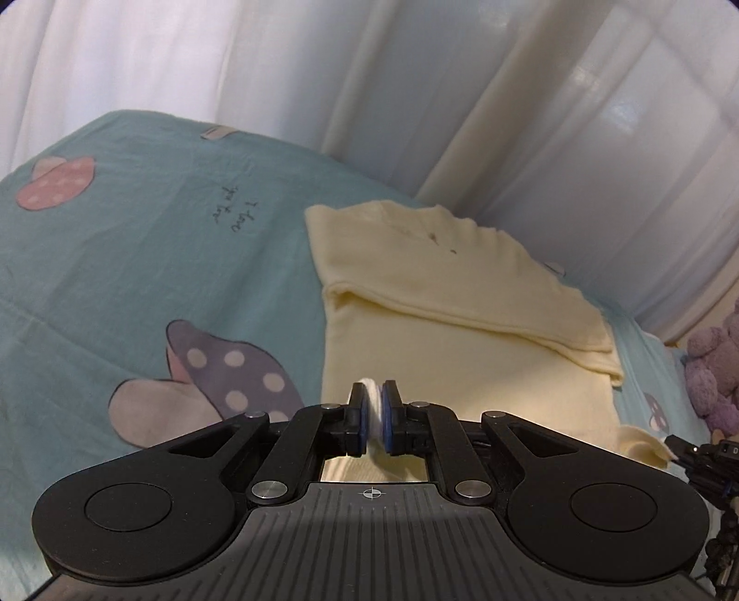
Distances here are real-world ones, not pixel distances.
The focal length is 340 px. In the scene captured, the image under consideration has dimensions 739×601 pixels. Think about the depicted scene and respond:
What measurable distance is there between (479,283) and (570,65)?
0.40m

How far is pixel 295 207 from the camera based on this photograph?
40.4 cm

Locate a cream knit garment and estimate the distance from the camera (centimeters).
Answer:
(461,351), 33.6 centimeters

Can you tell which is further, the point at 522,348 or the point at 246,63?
the point at 246,63

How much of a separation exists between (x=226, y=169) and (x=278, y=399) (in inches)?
12.64

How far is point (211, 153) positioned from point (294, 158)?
125mm

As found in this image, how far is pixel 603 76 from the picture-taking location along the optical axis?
37.9 cm

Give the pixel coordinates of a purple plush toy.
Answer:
(711, 369)

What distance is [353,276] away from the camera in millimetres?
345

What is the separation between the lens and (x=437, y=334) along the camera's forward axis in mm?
340

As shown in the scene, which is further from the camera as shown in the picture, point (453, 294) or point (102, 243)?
point (453, 294)

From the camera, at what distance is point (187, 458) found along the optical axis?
65mm

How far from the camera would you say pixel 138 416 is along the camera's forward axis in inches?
7.48

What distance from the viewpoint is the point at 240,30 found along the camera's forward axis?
15.02 inches

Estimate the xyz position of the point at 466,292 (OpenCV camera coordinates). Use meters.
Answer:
(0.115, -0.016, 0.405)

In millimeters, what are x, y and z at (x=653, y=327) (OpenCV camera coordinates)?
(834, 62, 763)

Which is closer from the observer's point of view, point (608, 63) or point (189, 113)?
point (608, 63)

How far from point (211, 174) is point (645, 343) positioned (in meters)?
0.82

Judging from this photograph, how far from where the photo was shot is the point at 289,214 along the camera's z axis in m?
0.39

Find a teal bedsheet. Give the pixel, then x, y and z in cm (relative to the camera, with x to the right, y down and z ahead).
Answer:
(139, 258), at (-21.9, -4.5, 27.3)
